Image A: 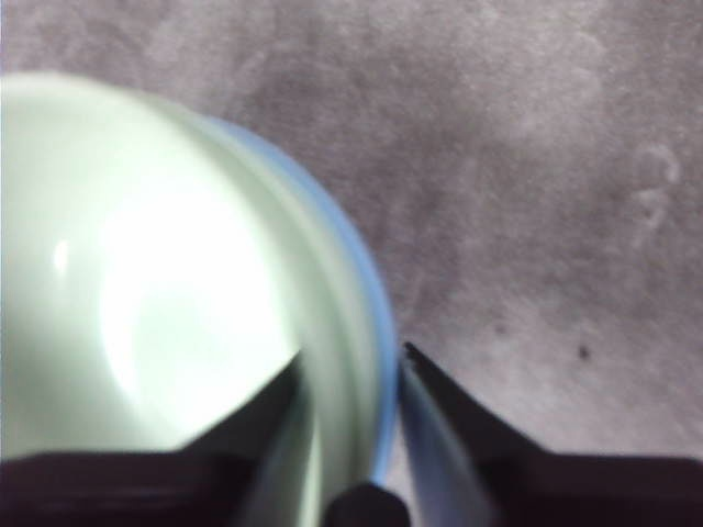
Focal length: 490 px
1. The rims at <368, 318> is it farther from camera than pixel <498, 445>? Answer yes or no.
Yes.
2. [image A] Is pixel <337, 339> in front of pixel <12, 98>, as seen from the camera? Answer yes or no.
Yes.
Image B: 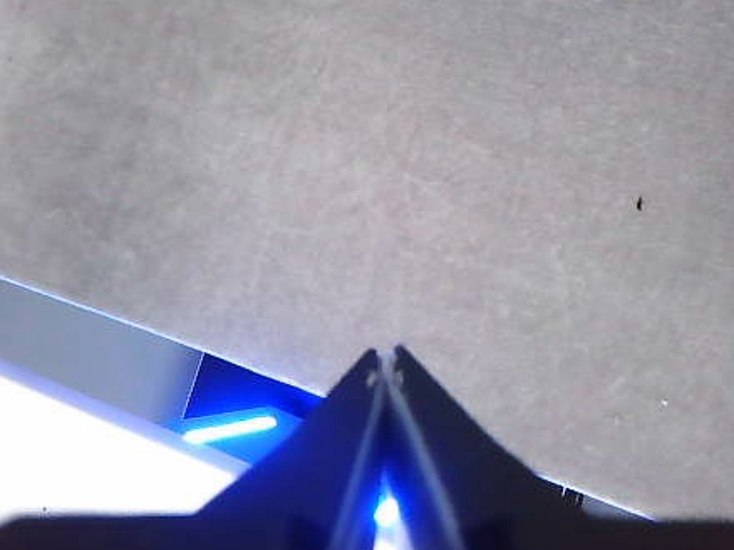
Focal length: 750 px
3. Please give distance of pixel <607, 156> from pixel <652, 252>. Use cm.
4.7
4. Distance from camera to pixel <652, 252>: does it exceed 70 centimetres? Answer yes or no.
No.
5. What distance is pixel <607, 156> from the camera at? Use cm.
33.4
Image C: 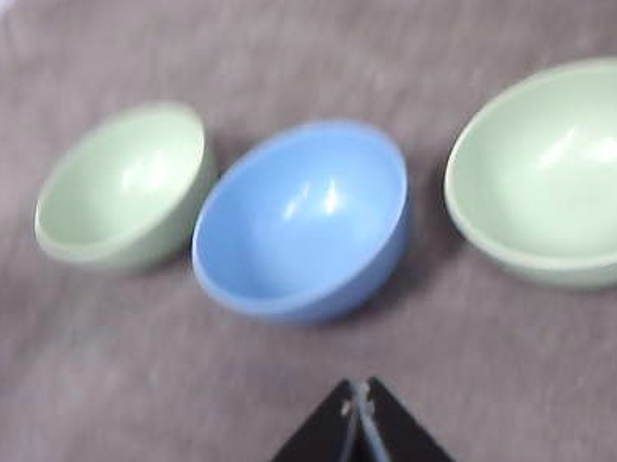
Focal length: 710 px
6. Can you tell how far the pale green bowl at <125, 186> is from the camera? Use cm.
56.3
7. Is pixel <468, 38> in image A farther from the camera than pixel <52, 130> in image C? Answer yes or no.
No.
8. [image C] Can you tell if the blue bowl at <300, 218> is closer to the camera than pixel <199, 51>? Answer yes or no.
Yes.
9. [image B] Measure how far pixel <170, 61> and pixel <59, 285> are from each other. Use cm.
13.5
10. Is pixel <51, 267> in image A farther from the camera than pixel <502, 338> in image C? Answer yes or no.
No.
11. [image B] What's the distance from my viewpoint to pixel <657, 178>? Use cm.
32.8
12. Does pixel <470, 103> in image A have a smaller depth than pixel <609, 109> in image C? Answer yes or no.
Yes.
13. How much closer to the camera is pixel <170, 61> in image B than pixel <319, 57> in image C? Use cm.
19.7
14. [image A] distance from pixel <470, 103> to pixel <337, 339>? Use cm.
8.8
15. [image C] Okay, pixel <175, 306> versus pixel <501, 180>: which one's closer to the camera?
pixel <501, 180>
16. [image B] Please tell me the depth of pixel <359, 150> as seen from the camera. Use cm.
36.7
